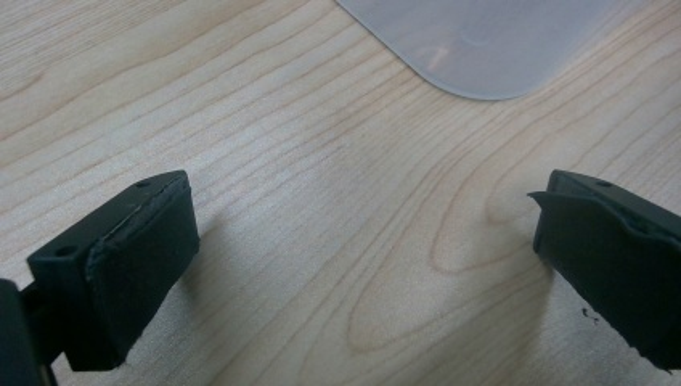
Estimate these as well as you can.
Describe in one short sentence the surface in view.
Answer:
It is a light-coloured surface with a wood-grain pattern.
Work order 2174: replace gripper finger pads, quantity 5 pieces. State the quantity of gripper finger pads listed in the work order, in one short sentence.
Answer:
The work order lists 5 pieces.
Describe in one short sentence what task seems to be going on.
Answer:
No clear task is visible, as the gripper is holding nothing above a mostly empty surface.
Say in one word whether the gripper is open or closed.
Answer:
Open
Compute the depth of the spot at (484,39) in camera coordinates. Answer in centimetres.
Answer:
Around 12.5 cm.
